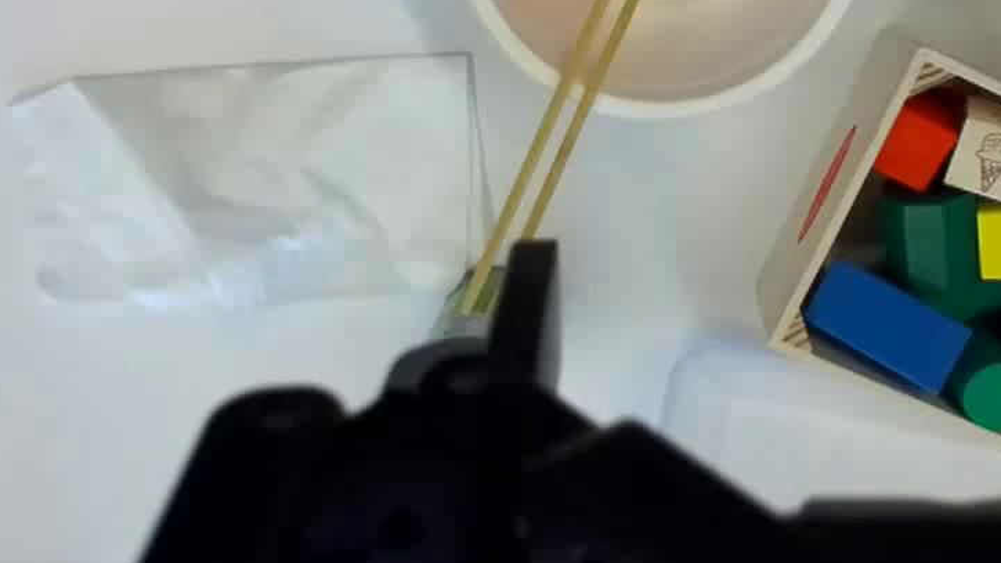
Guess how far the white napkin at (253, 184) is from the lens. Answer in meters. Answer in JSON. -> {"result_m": 0.459}
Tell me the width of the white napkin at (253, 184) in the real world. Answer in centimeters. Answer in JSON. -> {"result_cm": 11.1}
